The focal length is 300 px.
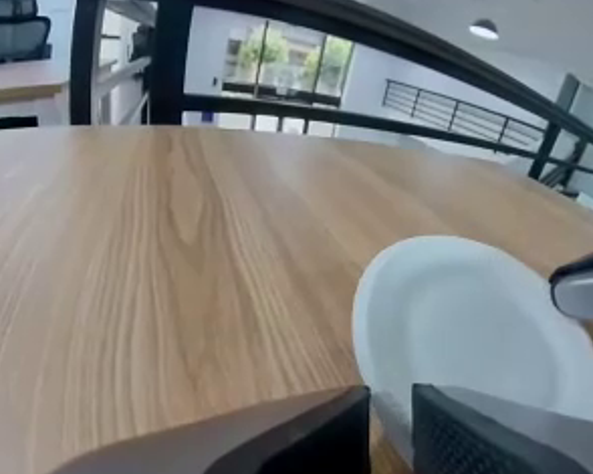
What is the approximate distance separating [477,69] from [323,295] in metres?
0.83

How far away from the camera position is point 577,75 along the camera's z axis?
11.473 feet

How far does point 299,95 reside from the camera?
6.83m

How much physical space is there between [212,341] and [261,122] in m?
7.59

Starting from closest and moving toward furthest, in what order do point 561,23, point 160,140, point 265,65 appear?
point 160,140 < point 561,23 < point 265,65

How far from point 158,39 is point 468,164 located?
2.171 ft

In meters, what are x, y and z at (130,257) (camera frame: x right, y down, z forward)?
(-0.104, 0.012, 0.194)

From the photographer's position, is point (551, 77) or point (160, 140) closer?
point (160, 140)

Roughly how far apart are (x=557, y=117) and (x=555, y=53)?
16.392 feet

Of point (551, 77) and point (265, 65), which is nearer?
point (551, 77)

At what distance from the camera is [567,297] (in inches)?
5.14

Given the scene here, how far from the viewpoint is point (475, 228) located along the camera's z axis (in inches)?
11.68

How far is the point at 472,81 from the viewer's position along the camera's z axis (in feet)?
2.31

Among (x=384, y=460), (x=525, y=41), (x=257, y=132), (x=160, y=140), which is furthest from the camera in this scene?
(x=525, y=41)

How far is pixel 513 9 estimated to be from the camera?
3.80 m

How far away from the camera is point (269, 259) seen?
0.21 meters

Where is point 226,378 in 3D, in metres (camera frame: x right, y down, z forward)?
(-0.032, 0.060, 0.131)

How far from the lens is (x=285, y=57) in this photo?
6.34 metres

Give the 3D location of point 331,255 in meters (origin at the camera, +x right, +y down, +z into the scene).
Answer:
(0.025, 0.013, 0.221)

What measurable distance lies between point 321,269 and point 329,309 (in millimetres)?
38

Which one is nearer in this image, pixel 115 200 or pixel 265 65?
pixel 115 200

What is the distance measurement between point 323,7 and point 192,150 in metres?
0.38

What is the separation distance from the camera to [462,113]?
5.50 meters
